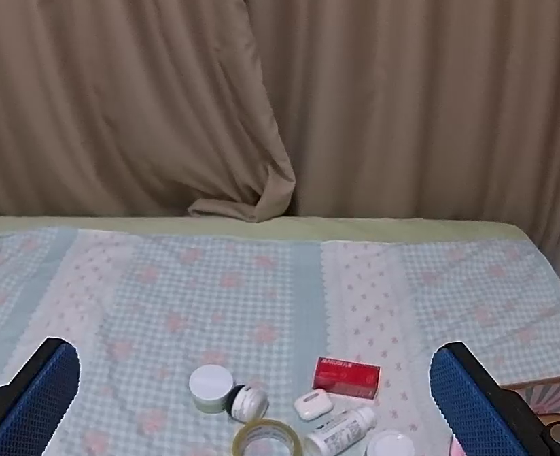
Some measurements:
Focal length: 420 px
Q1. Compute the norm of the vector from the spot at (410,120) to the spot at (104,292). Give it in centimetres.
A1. Best guess: 82.7 centimetres.

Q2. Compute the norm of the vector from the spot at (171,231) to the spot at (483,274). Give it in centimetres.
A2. Best guess: 79.0 centimetres.

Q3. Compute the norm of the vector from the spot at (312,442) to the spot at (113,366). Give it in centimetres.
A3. Best guess: 40.9 centimetres.

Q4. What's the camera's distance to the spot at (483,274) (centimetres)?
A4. Looks like 90.9 centimetres.

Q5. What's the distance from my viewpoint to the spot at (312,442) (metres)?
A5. About 0.554 metres.

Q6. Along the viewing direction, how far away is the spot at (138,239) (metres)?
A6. It's about 1.009 metres away.

